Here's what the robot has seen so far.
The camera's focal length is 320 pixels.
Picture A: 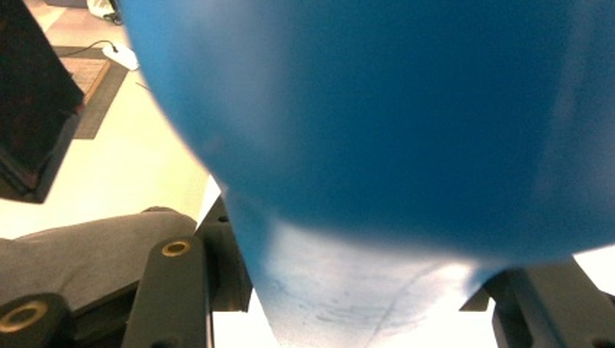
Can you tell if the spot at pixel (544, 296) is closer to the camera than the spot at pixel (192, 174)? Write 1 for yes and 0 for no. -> 1
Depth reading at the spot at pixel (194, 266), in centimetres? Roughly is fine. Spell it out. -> seven centimetres
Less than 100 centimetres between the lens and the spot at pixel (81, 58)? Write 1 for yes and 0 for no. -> 0
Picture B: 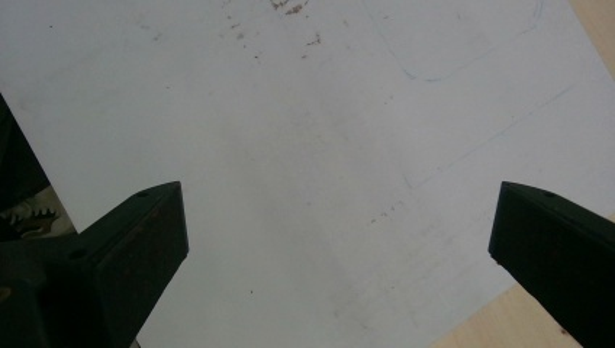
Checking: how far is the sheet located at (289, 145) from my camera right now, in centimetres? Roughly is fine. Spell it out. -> twenty-seven centimetres
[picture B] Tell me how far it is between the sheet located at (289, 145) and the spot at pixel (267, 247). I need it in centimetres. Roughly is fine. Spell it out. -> nine centimetres
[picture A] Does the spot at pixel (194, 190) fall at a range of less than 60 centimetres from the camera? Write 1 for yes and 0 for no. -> 0
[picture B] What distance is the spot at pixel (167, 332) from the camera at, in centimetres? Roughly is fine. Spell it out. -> twenty-four centimetres
